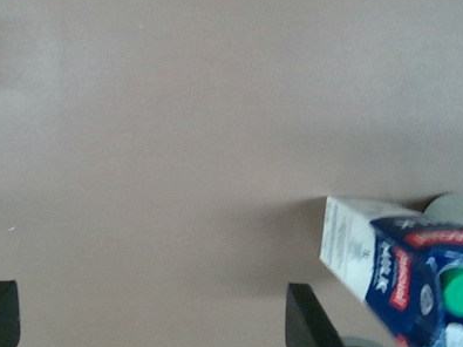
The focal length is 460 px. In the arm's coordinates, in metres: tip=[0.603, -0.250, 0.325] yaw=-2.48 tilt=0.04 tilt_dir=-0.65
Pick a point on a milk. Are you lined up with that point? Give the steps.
Milk: pixel (410, 273)
Spot straight below the gripper: (175, 182)
Error right in the picture: about 0.174 m
Error up in the picture: about -0.048 m
Picture right, in the arm's axes = (cos(yaw), sin(yaw)) = (cos(-2.48), sin(-2.48)) = (-0.789, -0.614)
Picture up, in the arm's axes = (-sin(yaw), cos(yaw)) = (0.614, -0.789)
Move = error right * picture right + error up * picture up = 0.174 * (-0.789, -0.614) + (-0.048) * (0.614, -0.789) = (-0.167, -0.069) m
New position = tip + move = (0.603, -0.250) + (-0.167, -0.069) = (0.436, -0.319) m
Length of the move = sqrt((-0.167)^2 + (-0.069)^2) = 0.181 m
Lined up (within 0.02 m)? 0.181 >= 0.02, so no
